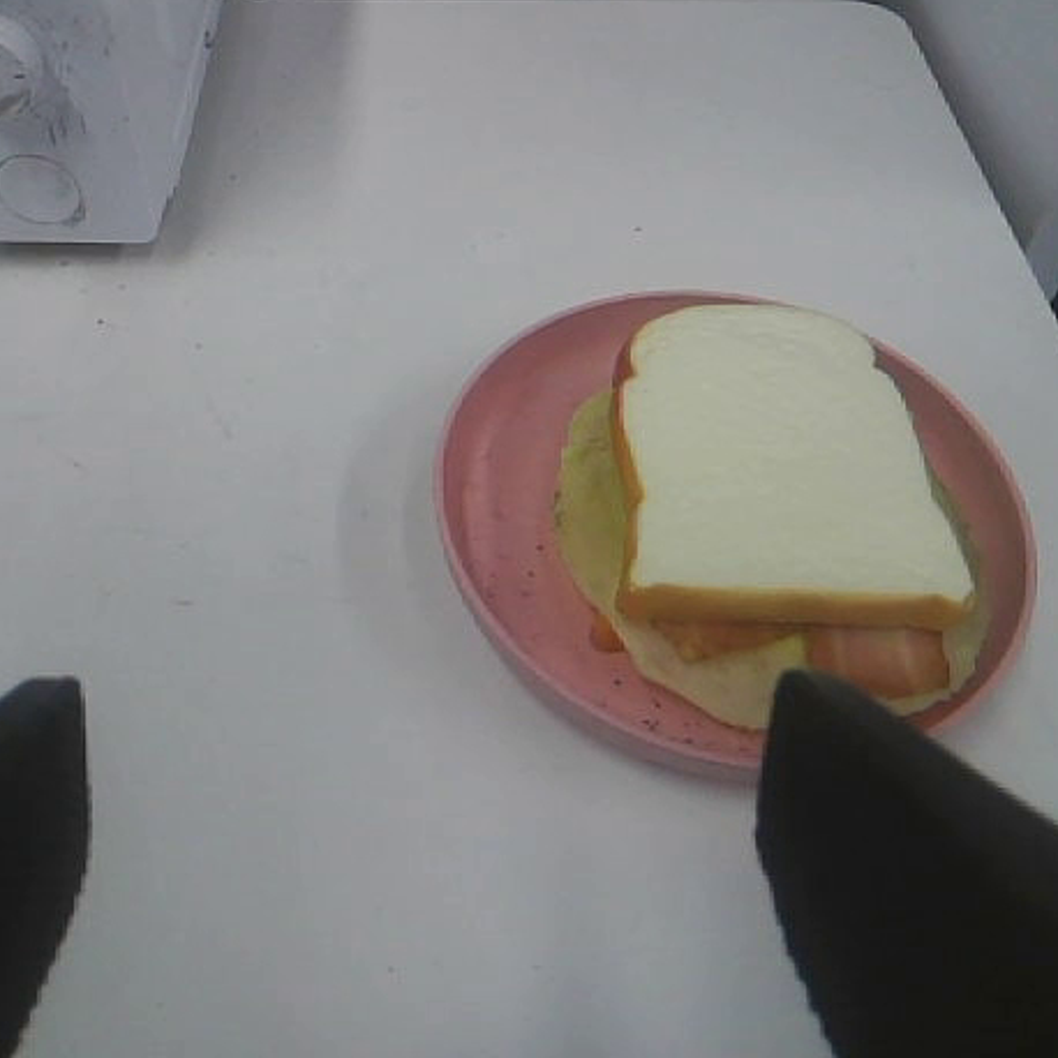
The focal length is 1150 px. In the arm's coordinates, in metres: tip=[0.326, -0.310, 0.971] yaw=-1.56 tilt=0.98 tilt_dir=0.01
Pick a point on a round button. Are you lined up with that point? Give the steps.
Round button: pixel (38, 190)
Spot straight below the gripper: below the image
Error right in the image ~ -0.158 m
Error up in the image ~ 0.338 m
Image right, in the arm's axes = (cos(yaw), sin(yaw)) = (cos(-1.56), sin(-1.56)) = (0.011, -1.000)
Image up, in the arm's axes = (-sin(yaw), cos(yaw)) = (1.000, 0.011)
Move = error right * image right + error up * image up = -0.158 * (0.011, -1.000) + 0.338 * (1.000, 0.011) = (0.336, 0.162) m
Target = tip + move = (0.326, -0.310) + (0.336, 0.162) = (0.662, -0.148) m
Length of the move = sqrt(0.336**2 + 0.162**2) = 0.373 m
Lined up (within 0.02 m)? 0.373 >= 0.02, so no
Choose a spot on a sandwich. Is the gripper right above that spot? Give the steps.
Sandwich: pixel (756, 525)
Spot straight below the gripper: below the image
Error right in the image ~ 0.114 m
Error up in the image ~ 0.155 m
Image right, in the arm's axes = (cos(yaw), sin(yaw)) = (cos(-1.56), sin(-1.56)) = (0.011, -1.000)
Image up, in the arm's axes = (-sin(yaw), cos(yaw)) = (1.000, 0.011)
Move = error right * image right + error up * image up = 0.114 * (0.011, -1.000) + 0.155 * (1.000, 0.011) = (0.156, -0.112) m
Target = tip + move = (0.326, -0.310) + (0.156, -0.112) = (0.482, -0.422) m
Length of the move = sqrt(0.156**2 + (-0.112)**2) = 0.192 m
Lined up (within 0.02 m)? 0.192 >= 0.02, so no
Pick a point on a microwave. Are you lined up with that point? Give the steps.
Microwave: pixel (17, 86)
Spot straight below the gripper: below the image
Error right in the image ~ -0.148 m
Error up in the image ~ 0.327 m
Image right, in the arm's axes = (cos(yaw), sin(yaw)) = (cos(-1.56), sin(-1.56)) = (0.011, -1.000)
Image up, in the arm's axes = (-sin(yaw), cos(yaw)) = (1.000, 0.011)
Move = error right * image right + error up * image up = -0.148 * (0.011, -1.000) + 0.327 * (1.000, 0.011) = (0.325, 0.152) m
Target = tip + move = (0.326, -0.310) + (0.325, 0.152) = (0.651, -0.158) m
Length of the move = sqrt(0.325**2 + 0.152**2) = 0.359 m
Lined up (within 0.02 m)? 0.359 >= 0.02, so no
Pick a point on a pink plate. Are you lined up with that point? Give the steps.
Pink plate: pixel (509, 416)
Spot straight below the gripper: below the image
Error right in the image ~ 0.041 m
Error up in the image ~ 0.233 m
Image right, in the arm's axes = (cos(yaw), sin(yaw)) = (cos(-1.56), sin(-1.56)) = (0.011, -1.000)
Image up, in the arm's axes = (-sin(yaw), cos(yaw)) = (1.000, 0.011)
Move = error right * image right + error up * image up = 0.041 * (0.011, -1.000) + 0.233 * (1.000, 0.011) = (0.233, -0.038) m
Target = tip + move = (0.326, -0.310) + (0.233, -0.038) = (0.559, -0.348) m
Length of the move = sqrt(0.233**2 + (-0.038)**2) = 0.236 m
Lined up (within 0.02 m)? 0.236 >= 0.02, so no
